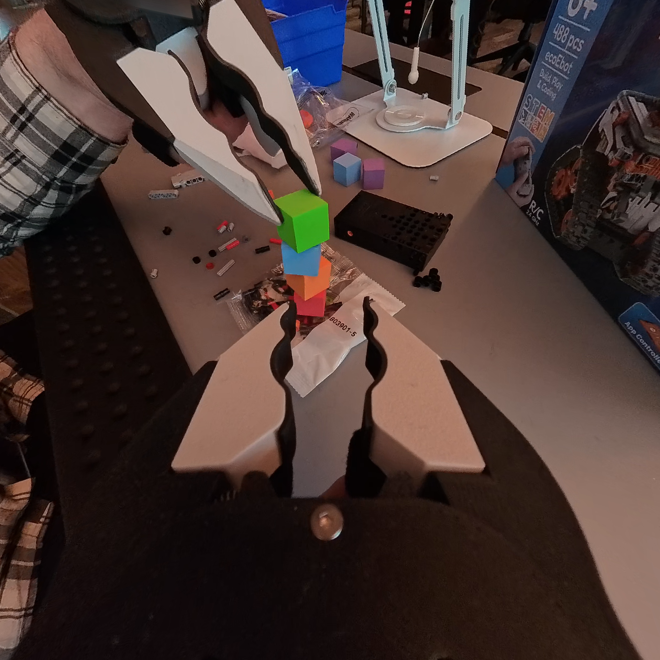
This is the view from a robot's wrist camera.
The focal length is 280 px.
Estimate how far from the lens the orange cube at pixel <310, 282> is. I need it in cm. Answer: 21
Estimate how far from the lens the large blue kit box at pixel <589, 178> is. I need it in cm. Answer: 22
Estimate how far from the lens the green cube at pixel <303, 219> is. I need it in cm. Answer: 16
Estimate how far from the lens the blue cube at pixel <301, 259> is. I need it in cm. Answer: 18
Estimate how far from the lens the red cube at pixel <310, 305> is. I need it in cm. Answer: 24
Estimate how far from the lens the blue bin at pixel <307, 39> is. I need it in cm. Answer: 45
